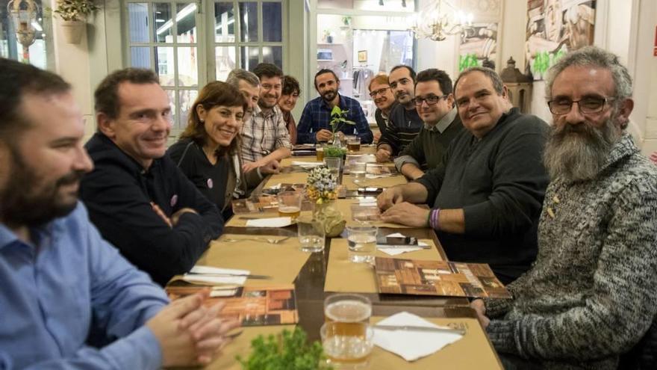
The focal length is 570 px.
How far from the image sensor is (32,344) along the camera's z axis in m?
1.05

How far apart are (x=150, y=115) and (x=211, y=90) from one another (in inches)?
42.3

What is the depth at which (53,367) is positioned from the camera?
96 cm

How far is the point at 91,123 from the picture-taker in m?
6.15

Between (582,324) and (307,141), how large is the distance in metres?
4.64

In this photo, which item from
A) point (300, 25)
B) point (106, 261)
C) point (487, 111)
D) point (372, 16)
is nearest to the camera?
point (106, 261)

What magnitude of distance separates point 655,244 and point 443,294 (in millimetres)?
563

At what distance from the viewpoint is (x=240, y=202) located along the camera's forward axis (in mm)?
2684

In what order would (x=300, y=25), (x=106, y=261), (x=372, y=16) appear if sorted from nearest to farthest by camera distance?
(x=106, y=261), (x=300, y=25), (x=372, y=16)

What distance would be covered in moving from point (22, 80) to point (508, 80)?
5.53 meters

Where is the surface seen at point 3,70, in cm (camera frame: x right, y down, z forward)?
(-59, -21, 103)

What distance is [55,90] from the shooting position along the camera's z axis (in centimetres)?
108

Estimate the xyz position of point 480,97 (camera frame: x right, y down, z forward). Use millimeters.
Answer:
(708, -407, 2641)

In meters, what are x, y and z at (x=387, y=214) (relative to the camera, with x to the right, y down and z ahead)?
(0.24, 0.12, 2.37)

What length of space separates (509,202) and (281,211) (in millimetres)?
950

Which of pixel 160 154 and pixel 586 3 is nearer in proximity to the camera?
pixel 160 154

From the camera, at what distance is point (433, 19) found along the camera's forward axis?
6.04 m

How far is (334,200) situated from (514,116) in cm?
97

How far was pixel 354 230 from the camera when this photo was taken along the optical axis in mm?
1854

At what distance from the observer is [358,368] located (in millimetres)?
1143

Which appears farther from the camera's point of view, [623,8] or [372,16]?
[372,16]

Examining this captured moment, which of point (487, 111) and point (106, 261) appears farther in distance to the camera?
point (487, 111)

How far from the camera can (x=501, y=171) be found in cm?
239
